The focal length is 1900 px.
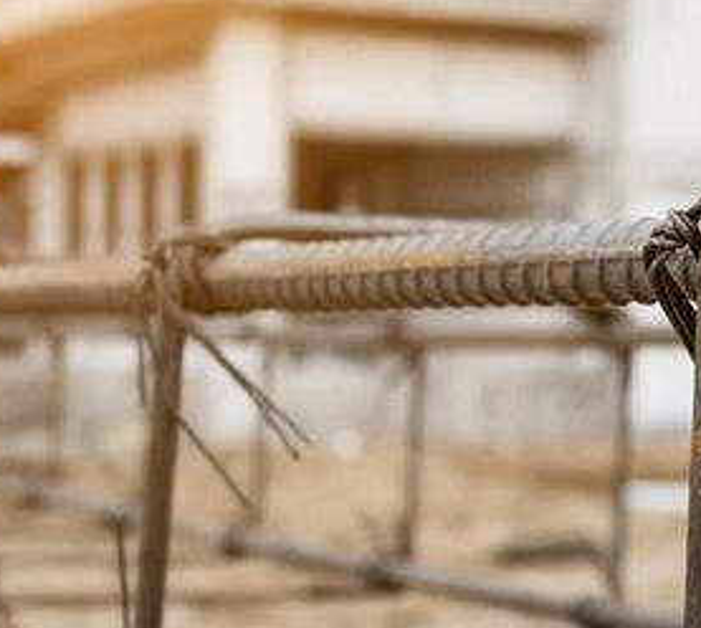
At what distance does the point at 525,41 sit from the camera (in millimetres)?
18009

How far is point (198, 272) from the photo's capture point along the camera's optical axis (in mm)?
2052

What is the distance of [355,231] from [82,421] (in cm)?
1486

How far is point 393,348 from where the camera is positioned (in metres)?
5.11

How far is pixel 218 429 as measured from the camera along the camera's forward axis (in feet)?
53.6

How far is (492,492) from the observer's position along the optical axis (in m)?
12.6

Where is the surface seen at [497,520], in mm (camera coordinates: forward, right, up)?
(11152, 856, -1198)

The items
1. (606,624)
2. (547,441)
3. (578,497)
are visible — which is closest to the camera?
(606,624)

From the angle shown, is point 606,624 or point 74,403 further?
point 74,403

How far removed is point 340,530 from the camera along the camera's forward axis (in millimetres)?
10582

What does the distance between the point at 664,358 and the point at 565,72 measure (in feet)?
9.52

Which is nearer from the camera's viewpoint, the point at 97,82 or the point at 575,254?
the point at 575,254

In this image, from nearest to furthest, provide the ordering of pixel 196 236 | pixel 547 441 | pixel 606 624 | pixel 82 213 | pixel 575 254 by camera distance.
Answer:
pixel 575 254 → pixel 196 236 → pixel 606 624 → pixel 547 441 → pixel 82 213

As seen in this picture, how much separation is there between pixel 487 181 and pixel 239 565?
37.9 ft

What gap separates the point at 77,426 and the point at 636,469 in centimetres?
517

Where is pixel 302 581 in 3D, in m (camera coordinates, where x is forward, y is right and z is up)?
(7.91, -0.20, -1.09)

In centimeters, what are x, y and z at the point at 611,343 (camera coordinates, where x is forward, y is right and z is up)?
(414, 57, -6)

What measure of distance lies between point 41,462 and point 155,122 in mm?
5945

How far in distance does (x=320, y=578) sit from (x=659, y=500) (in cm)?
492

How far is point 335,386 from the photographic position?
17595mm

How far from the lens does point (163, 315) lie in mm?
2064

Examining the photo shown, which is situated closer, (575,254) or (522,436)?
(575,254)

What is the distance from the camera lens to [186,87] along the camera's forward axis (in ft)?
58.8
